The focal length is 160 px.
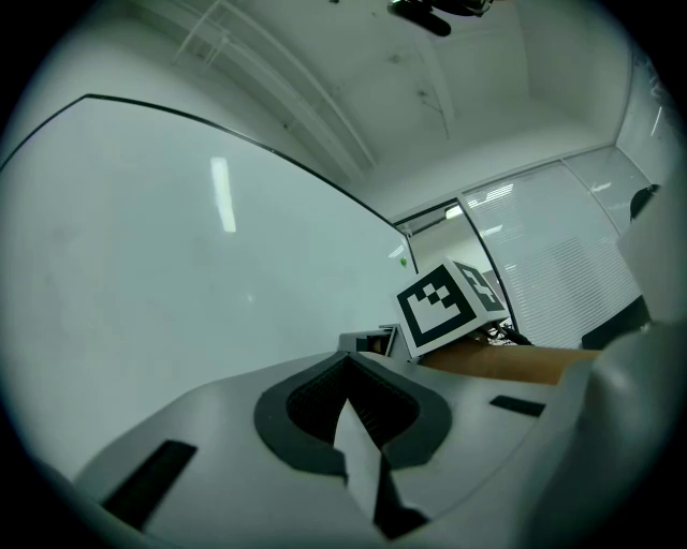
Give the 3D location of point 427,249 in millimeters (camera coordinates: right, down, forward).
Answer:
(1574, -464, 2871)

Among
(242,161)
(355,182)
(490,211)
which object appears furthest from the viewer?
(355,182)

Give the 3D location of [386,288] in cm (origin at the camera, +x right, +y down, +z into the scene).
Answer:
(10.4, 3.9, 39.5)

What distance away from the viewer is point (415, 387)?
60 mm

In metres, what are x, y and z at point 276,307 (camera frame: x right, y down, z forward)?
(-0.090, 0.044, 0.202)

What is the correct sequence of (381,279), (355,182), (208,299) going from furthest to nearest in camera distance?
(355,182) → (381,279) → (208,299)

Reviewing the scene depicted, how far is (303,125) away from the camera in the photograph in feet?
4.77

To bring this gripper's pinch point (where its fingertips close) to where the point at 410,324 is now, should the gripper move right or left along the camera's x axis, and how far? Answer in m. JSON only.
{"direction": "right", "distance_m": 0.047}

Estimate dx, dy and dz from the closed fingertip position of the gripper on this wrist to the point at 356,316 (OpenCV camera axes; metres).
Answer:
(0.014, 0.026, 0.180)

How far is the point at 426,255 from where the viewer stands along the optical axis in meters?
2.85

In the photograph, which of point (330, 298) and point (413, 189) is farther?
point (413, 189)

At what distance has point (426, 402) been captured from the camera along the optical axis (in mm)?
50

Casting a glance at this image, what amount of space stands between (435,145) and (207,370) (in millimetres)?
2461

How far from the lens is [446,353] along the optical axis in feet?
0.35

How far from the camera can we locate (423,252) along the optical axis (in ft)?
9.54

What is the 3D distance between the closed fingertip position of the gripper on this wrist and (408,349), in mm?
45

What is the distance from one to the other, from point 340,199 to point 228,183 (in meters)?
0.28

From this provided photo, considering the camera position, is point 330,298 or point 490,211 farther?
point 490,211

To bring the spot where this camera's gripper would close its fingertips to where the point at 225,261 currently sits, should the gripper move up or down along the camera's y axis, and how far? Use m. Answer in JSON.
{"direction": "up", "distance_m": 0.069}

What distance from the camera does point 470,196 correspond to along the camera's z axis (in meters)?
1.15

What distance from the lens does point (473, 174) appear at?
116.3 cm

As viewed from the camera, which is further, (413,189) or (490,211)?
(413,189)

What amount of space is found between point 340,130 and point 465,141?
146.7 centimetres

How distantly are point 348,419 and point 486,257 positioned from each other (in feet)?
4.51

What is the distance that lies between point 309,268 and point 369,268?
164mm

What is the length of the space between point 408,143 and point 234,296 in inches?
100.39

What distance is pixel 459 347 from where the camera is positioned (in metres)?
0.10
